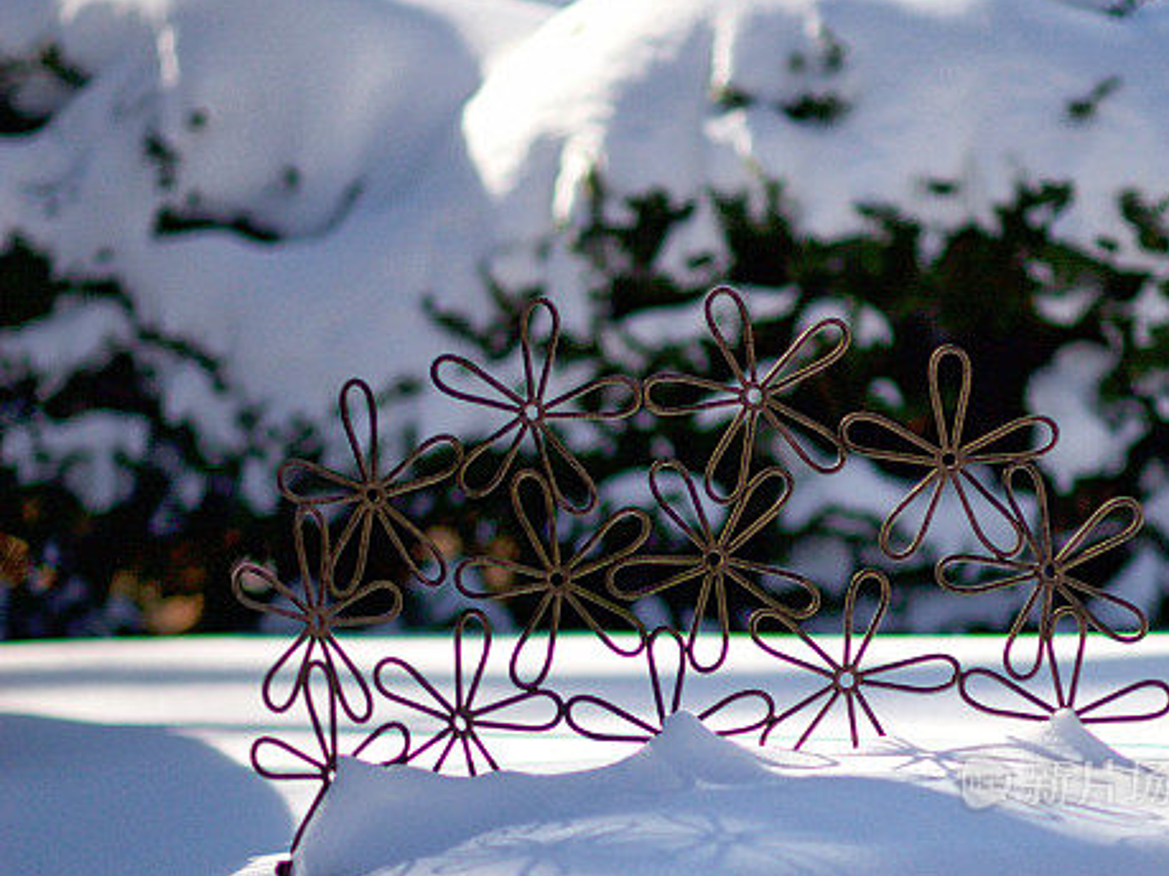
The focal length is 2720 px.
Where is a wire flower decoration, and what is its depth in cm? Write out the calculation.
Position in the image: (668, 564)
Edges: (233, 586), (1134, 533)
Size in the image = √((1134 - 233)² + (586 - 533)²) = 903 px
Actual size ≈ 100.5 cm
Distance = focal length · actual size / size in the image = 2720 · 100.5 / 903 = 302.7 cm
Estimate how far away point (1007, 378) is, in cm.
365.1
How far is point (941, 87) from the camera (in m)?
3.651
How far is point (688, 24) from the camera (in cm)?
372.4
